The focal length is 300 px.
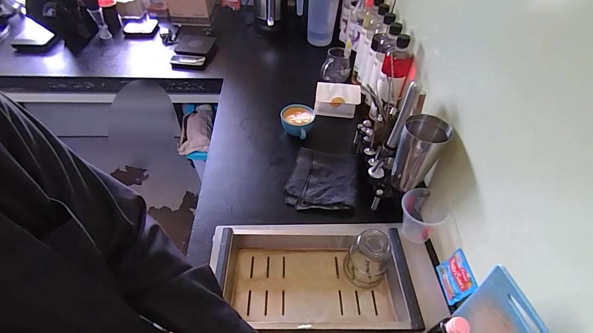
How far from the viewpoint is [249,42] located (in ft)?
4.27

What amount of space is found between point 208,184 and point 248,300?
0.952 ft

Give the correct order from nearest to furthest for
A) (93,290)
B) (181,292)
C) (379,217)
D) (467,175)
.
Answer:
(93,290)
(181,292)
(467,175)
(379,217)

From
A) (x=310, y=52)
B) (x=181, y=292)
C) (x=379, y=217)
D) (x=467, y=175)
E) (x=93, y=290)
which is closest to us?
(x=93, y=290)

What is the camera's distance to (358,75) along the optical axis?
100.1cm

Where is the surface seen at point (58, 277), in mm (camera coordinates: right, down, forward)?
(-185, 87, 228)

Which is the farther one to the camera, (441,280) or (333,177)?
(333,177)

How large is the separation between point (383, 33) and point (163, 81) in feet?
2.48

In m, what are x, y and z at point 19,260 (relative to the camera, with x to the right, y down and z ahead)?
(-0.187, 0.064, 0.198)

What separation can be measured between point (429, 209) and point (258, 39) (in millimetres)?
1001

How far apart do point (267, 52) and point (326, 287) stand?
3.189 ft

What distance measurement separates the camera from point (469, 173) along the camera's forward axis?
0.57 meters

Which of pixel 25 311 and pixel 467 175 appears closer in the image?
pixel 25 311

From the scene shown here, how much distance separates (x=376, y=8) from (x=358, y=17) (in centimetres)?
15.7

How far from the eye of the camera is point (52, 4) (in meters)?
1.02

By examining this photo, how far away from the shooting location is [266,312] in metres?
0.57

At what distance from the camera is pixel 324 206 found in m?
0.69

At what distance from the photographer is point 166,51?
3.935ft

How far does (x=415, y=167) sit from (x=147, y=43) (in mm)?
1156

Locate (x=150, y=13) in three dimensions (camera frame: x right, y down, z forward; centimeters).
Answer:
(-64.5, -67.4, 131.5)

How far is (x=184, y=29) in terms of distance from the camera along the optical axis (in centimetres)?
125.6

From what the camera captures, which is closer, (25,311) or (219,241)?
(25,311)

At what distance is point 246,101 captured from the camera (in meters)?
0.98
